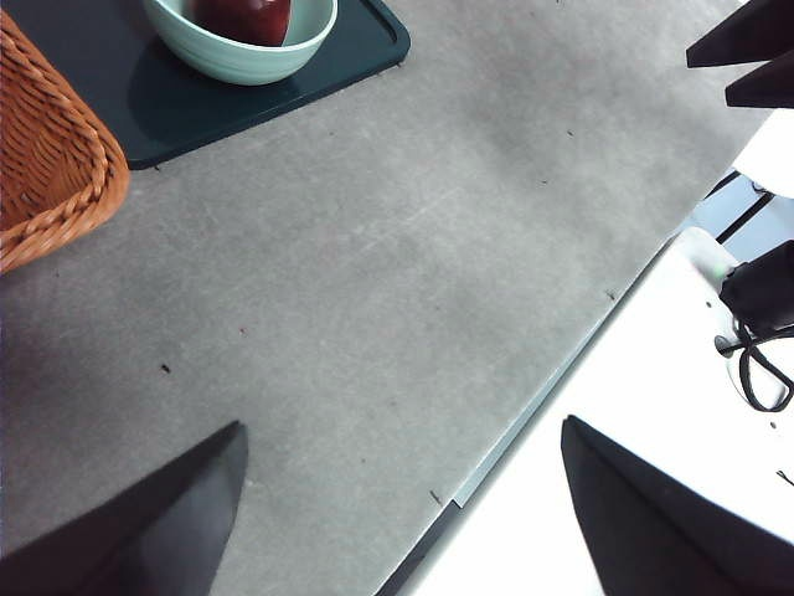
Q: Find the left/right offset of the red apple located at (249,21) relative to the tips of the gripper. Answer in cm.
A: 9.7cm left
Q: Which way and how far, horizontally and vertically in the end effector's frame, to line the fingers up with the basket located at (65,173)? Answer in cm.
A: 16.0cm left, 3.3cm up
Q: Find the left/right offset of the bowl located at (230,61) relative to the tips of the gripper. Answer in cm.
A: 10.3cm left
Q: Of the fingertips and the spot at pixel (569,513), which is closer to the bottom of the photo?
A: the spot at pixel (569,513)
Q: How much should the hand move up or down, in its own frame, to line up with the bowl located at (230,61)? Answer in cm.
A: 8.5cm up
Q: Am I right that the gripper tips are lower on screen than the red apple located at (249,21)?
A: yes
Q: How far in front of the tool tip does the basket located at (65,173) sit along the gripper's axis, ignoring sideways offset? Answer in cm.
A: about 16.3cm
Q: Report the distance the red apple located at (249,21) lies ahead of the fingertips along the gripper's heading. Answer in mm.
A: about 278mm
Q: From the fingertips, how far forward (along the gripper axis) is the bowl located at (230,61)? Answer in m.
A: about 0.251m
